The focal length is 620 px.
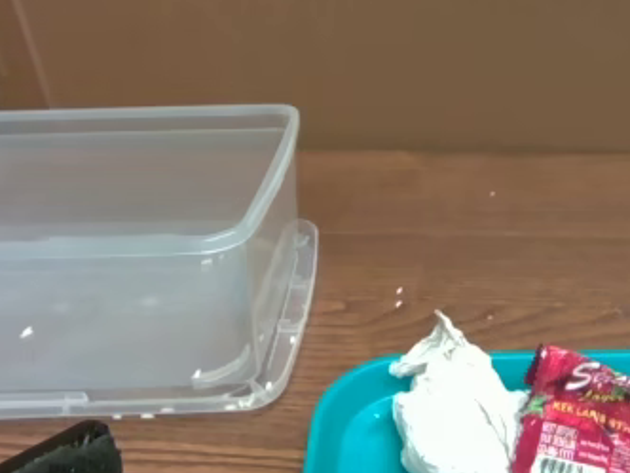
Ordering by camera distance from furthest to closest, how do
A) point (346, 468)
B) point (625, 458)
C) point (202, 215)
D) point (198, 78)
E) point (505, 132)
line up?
point (198, 78) → point (505, 132) → point (202, 215) → point (346, 468) → point (625, 458)

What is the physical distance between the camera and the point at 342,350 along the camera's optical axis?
0.366 meters

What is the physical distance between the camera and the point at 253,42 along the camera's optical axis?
23.55 inches

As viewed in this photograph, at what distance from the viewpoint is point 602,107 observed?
1.791 feet

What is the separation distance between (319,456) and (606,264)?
0.817 feet

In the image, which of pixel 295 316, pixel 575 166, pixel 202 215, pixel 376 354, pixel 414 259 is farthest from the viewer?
pixel 575 166

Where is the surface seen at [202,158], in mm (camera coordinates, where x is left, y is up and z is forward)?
(77, 55, 451)

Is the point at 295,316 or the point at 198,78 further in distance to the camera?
the point at 198,78

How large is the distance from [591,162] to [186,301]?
0.418 metres

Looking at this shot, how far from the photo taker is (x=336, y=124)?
2.036 ft

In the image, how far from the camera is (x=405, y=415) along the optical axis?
272mm

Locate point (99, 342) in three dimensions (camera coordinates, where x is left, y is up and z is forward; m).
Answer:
(0.105, -0.053, 0.326)

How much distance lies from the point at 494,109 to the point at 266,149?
0.253 meters

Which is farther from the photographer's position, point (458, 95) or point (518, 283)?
point (458, 95)

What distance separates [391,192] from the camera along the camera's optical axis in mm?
538

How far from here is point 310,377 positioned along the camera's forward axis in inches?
13.77

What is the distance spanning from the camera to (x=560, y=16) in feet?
1.691

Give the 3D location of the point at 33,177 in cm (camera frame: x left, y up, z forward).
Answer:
(20.1, 4.3, 48.3)

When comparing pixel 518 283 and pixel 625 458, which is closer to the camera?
pixel 625 458

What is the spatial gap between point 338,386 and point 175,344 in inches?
3.31

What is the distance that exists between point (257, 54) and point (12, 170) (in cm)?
23.8

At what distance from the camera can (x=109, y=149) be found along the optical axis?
46.0 cm

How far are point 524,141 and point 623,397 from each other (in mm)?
381
